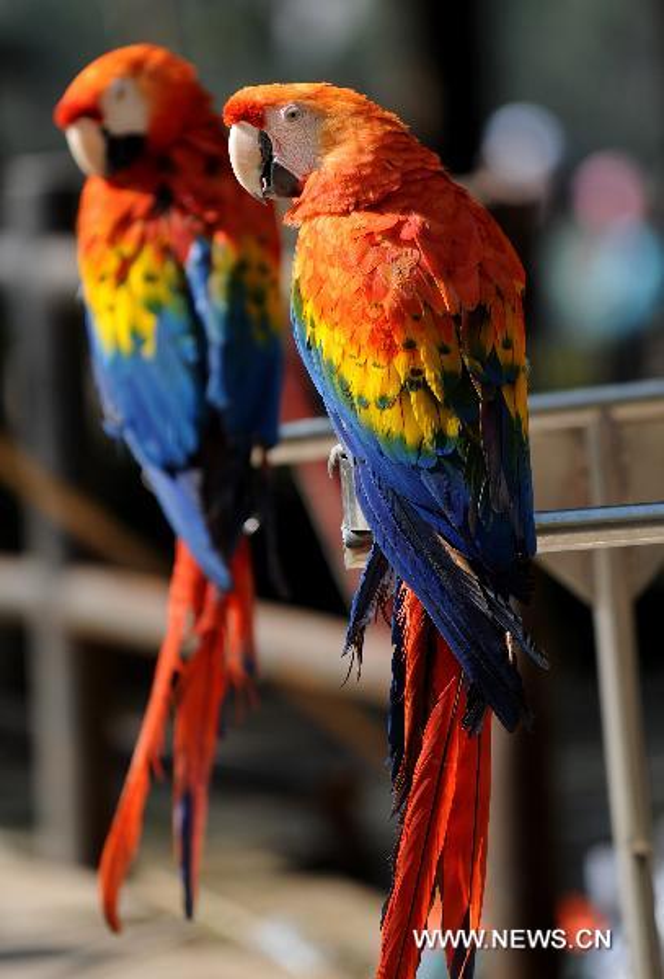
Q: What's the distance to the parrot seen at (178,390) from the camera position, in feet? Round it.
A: 8 feet
